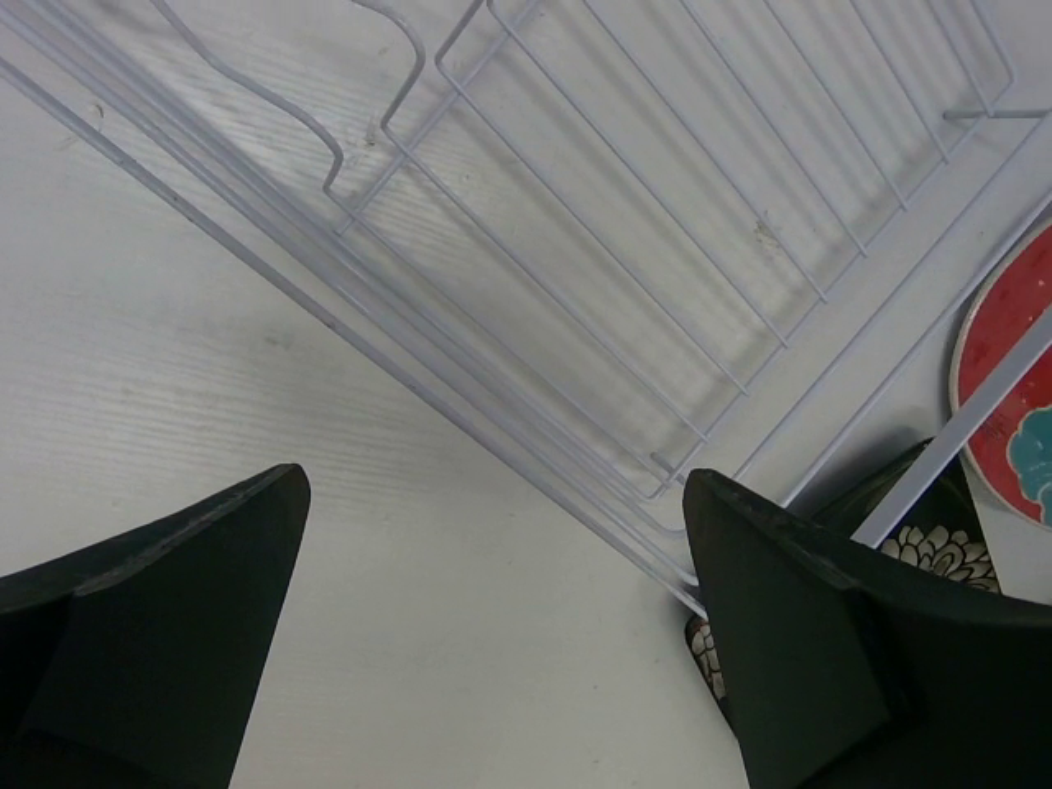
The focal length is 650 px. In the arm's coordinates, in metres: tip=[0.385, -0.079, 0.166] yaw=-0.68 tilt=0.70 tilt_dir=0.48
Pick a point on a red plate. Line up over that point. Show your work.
Red plate: at (1006, 451)
Going straight down, the gripper lands at: (403, 364)
Error right in the image ≈ 0.348 m
Error up in the image ≈ -0.067 m
Image right, in the arm's axes = (cos(yaw), sin(yaw)) = (cos(-0.68), sin(-0.68)) = (0.778, -0.629)
Image up, in the arm's axes = (-sin(yaw), cos(yaw)) = (0.629, 0.778)
Move = error right * image right + error up * image up = 0.348 * (0.778, -0.629) + (-0.067) * (0.629, 0.778) = (0.229, -0.271) m
Goal = tip + move = (0.385, -0.079) + (0.229, -0.271) = (0.614, -0.350) m
Length of the move = sqrt(0.229^2 + (-0.271)^2) = 0.355 m
Already lined up (within 0.02 m)? 0.355 >= 0.02, so no
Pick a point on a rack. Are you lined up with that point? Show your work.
Rack: at (618, 229)
Going straight down, the gripper lands at: (403, 364)
Error right in the image ≈ 0.100 m
Error up in the image ≈ 0.058 m
Image right, in the arm's axes = (cos(yaw), sin(yaw)) = (cos(-0.68), sin(-0.68)) = (0.778, -0.629)
Image up, in the arm's axes = (-sin(yaw), cos(yaw)) = (0.629, 0.778)
Move = error right * image right + error up * image up = 0.100 * (0.778, -0.629) + 0.058 * (0.629, 0.778) = (0.114, -0.018) m
Goal = tip + move = (0.385, -0.079) + (0.114, -0.018) = (0.499, -0.097) m
Length of the move = sqrt(0.114^2 + (-0.018)^2) = 0.115 m
Lined up (within 0.02 m)? 0.115 >= 0.02, so no
